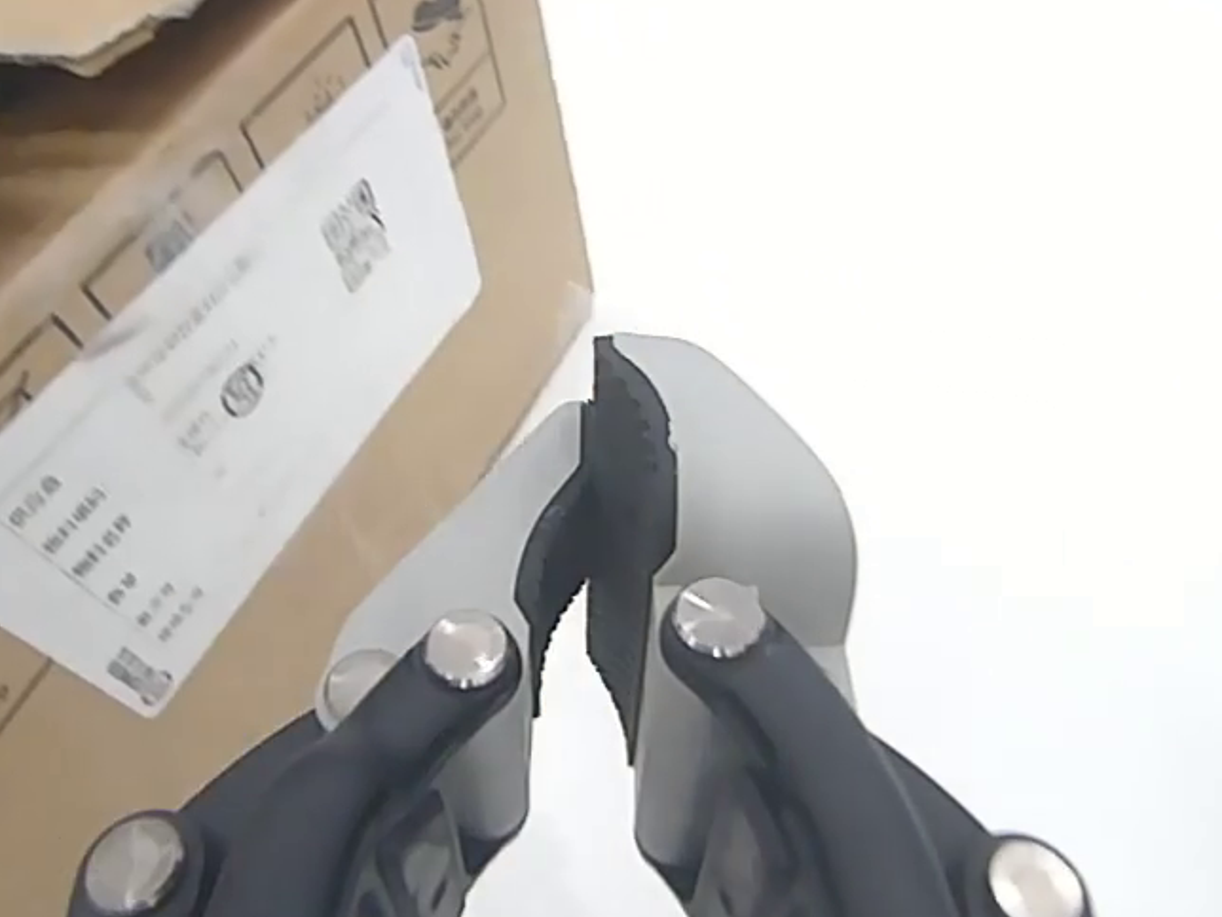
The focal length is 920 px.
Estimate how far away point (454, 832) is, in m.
0.083
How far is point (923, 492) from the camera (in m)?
0.266
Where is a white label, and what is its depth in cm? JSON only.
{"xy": [190, 388], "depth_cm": 16.5}
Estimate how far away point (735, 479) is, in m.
0.099
